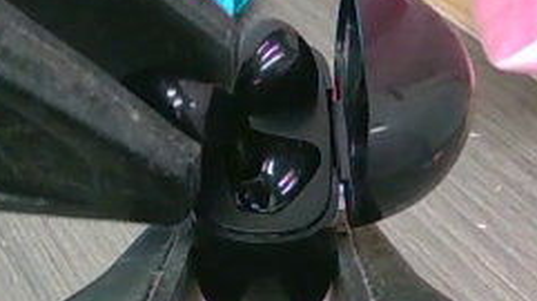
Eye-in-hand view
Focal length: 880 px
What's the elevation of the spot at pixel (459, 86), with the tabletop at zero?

22.7 centimeters.

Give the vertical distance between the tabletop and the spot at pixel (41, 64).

24.3 centimeters.

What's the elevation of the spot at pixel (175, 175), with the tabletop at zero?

22.6 centimeters.

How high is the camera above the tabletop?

30.2 centimeters.

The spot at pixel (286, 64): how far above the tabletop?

22.1 centimeters.

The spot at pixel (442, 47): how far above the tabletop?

22.9 centimeters.

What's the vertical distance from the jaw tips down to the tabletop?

18.8 centimeters.

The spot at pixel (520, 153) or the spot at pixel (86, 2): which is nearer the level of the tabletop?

The spot at pixel (520, 153).

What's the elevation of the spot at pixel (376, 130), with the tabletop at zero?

22.8 centimeters.

